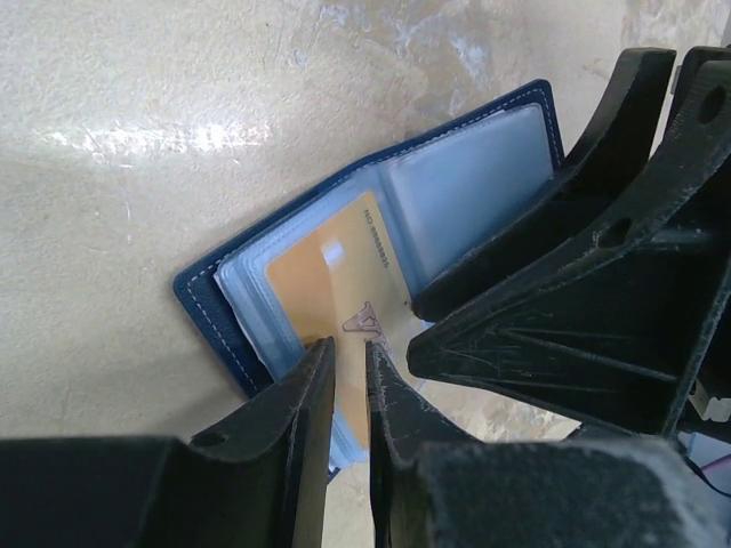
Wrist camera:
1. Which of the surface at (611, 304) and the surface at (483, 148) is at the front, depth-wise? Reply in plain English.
Of the surface at (611, 304) and the surface at (483, 148), the shallower in depth is the surface at (611, 304).
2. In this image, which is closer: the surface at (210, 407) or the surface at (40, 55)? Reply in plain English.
Of the surface at (210, 407) and the surface at (40, 55), the lower depth value goes to the surface at (40, 55).
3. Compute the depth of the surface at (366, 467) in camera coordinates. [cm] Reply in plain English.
From the look of it, the surface at (366, 467) is 19.5 centimeters from the camera.
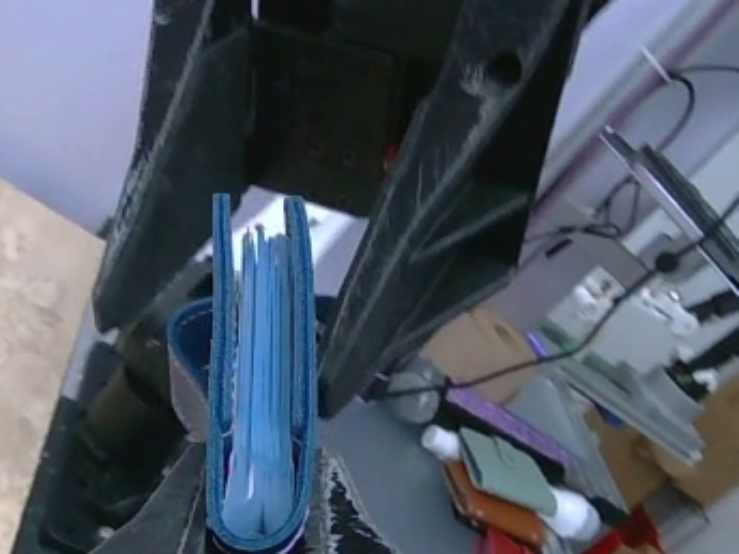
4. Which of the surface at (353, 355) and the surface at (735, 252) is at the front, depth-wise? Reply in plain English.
Of the surface at (353, 355) and the surface at (735, 252), the shallower in depth is the surface at (353, 355).
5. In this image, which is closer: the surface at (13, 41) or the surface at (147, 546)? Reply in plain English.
Of the surface at (13, 41) and the surface at (147, 546), the lower depth value goes to the surface at (147, 546).
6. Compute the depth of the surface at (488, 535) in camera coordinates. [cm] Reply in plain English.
From the look of it, the surface at (488, 535) is 79.2 centimeters from the camera.
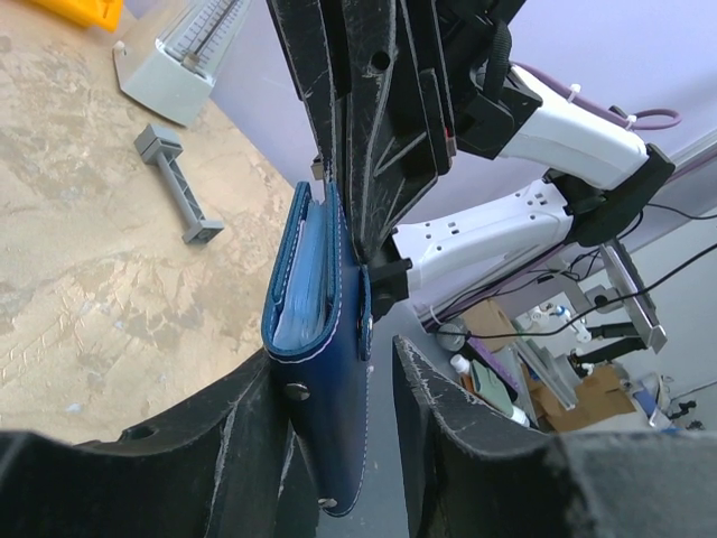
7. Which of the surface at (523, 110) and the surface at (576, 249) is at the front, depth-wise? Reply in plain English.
Of the surface at (523, 110) and the surface at (576, 249), the shallower in depth is the surface at (523, 110).
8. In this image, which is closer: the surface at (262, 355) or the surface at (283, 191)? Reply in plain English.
Of the surface at (262, 355) and the surface at (283, 191), the lower depth value goes to the surface at (262, 355).
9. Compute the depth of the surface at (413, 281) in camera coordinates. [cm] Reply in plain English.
From the look of it, the surface at (413, 281) is 48.3 centimeters from the camera.
